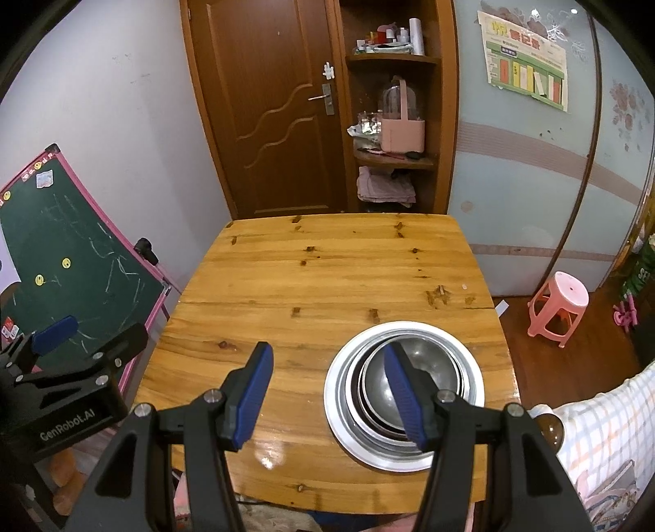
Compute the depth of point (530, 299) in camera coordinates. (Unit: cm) 115.0 cm
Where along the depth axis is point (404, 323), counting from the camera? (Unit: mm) 385 mm
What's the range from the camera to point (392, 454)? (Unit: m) 0.248 m
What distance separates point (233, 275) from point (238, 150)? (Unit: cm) 123.4 cm
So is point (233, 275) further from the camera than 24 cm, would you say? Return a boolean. True
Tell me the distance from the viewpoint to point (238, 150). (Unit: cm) 138.1 cm
